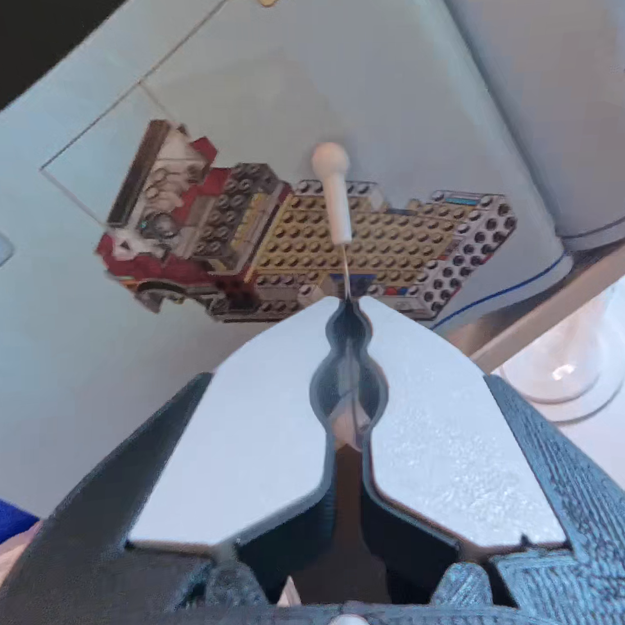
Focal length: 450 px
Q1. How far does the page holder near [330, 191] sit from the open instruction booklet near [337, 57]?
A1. Looks like 29mm.

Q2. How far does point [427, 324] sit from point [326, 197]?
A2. Looks like 52mm.

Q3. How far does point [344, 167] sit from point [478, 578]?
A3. Looks like 92mm.

